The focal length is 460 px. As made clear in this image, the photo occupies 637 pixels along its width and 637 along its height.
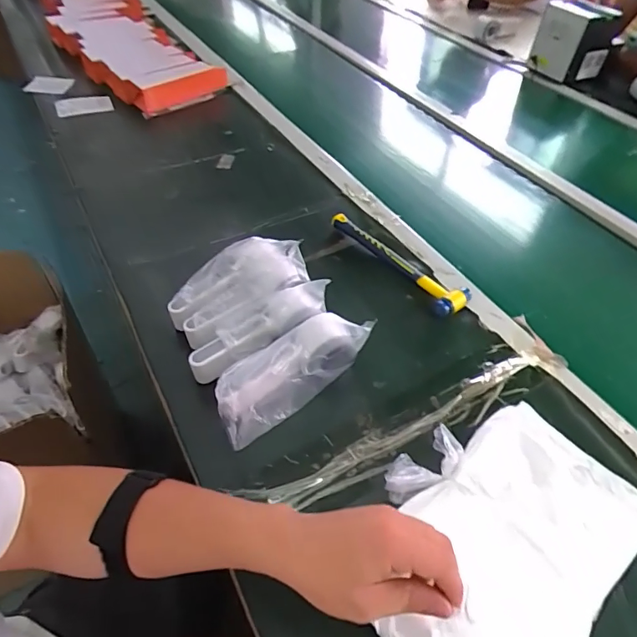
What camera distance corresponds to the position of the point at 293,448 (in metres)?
0.493

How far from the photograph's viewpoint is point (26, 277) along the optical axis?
95.3 centimetres

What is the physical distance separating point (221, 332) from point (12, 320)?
730 millimetres

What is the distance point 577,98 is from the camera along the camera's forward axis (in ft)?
3.587

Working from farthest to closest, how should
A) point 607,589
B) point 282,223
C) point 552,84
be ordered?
point 552,84, point 282,223, point 607,589

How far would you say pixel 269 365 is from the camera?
492 millimetres

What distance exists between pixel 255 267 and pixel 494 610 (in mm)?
429

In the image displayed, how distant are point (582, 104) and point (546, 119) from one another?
138 millimetres

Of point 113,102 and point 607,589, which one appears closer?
point 607,589

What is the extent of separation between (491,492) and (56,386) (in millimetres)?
774

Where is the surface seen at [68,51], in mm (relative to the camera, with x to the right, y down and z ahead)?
(-621, -662, 1150)

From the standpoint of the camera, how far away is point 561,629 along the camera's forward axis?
1.173 feet

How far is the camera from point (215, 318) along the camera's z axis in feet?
1.808

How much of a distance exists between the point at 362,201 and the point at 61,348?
0.642 metres

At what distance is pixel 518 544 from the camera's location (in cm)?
38.4

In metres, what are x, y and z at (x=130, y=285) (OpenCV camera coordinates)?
(-0.333, -0.059, 0.824)

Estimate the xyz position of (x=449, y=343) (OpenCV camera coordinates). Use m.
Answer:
(0.166, 0.032, 0.588)

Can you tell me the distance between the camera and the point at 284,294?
55.3cm

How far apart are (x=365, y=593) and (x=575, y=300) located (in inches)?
37.54

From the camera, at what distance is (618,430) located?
0.508 metres

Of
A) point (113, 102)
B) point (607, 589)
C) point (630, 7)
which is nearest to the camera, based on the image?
point (607, 589)

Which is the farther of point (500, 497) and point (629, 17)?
point (629, 17)

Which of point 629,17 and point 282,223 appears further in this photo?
point 629,17
